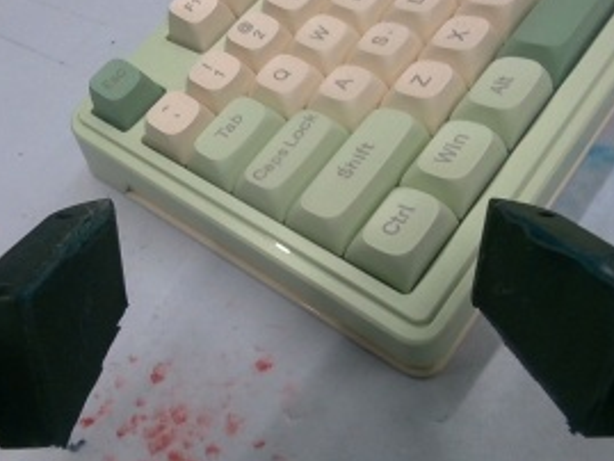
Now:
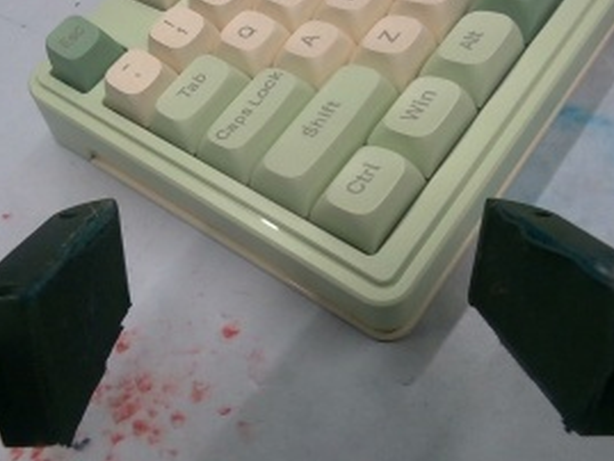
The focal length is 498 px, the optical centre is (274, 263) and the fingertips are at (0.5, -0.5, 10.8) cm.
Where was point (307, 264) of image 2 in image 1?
[342, 301]
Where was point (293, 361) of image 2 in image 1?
[326, 396]
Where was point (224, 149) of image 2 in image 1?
[261, 189]
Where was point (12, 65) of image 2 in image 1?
[50, 101]
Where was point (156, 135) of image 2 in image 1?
[193, 173]
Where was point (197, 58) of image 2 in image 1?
[234, 99]
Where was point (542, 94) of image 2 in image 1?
[572, 136]
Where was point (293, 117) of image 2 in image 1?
[328, 158]
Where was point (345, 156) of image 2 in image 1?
[380, 197]
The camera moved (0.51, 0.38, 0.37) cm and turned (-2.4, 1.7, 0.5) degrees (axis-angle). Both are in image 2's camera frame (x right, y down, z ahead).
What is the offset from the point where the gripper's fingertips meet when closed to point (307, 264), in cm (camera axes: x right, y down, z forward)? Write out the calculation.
Same point in image 1: (342, 301)
Lens distortion: small
Without the rotation = (342, 301) rotated by (2.4, -1.7, -0.5) degrees = (327, 279)
Disparity in x = 327 - 307 = 20 px
Pixels from centre = 327 - 274 = 53 px
Depth = (focal length · move right - pixels from centre · move ahead) / disparity = (498 · 0.51 - 53 · 0.37) / 20 = (253.98 - 19.61) / 20 = 234.37 / 20 = 11.7 cm
Right of the camera = (x - centre x) · depth / focal length = (307 - 274) · 11.7 / 498 = 0.8 cm
Down from the camera = (y - centre y) · depth / focal length = (264 - 263) · 11.7 / 498 = 0.0 cm
Offset = (right, down, depth) - fingertips = (0.8, 0.0, 11.7) - (0.5, -0.5, 10.8) = (0.3, 0.5, 0.9) cm
Between the fingers? maybe
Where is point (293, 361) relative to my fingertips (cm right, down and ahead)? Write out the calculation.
Same point in image 1: (326, 396)
Lens distortion: small
Without the rotation = (326, 396) rotated by (2.4, -1.7, -0.5) degrees = (312, 373)
Disparity in x = 312 - 293 = 19 px
Pixels from centre = 312 - 274 = 38 px
Depth = (focal length · move right - pixels from centre · move ahead) / disparity = (498 · 0.51 - 38 · 0.37) / 19 = (253.98 - 14.06) / 19 = 239.92 / 19 = 12.6 cm
Right of the camera = (x - centre x) · depth / focal length = (293 - 274) · 12.6 / 498 = 0.5 cm
Down from the camera = (y - centre y) · depth / focal length = (361 - 263) · 12.6 / 498 = 2.5 cm
Offset = (right, down, depth) - fingertips = (0.5, 2.5, 12.6) - (0.5, -0.5, 10.8) = (0.0, 3.0, 1.8) cm
Between the fingers? no
